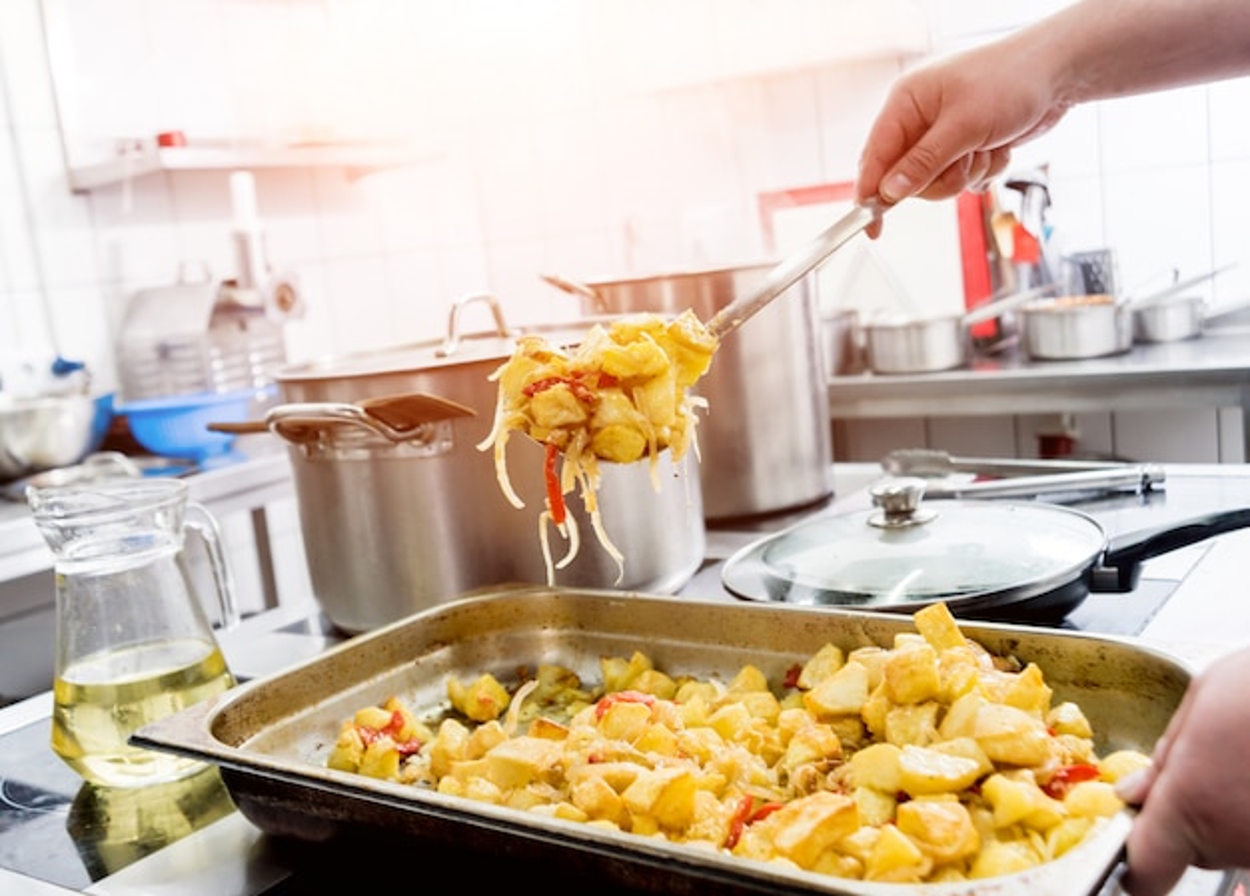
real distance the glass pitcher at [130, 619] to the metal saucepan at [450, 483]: 1 ft.
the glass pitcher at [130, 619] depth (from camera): 4 ft.
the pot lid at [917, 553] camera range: 5 ft.
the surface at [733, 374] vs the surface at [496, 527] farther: The surface at [733, 374].
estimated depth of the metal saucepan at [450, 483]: 5 ft.
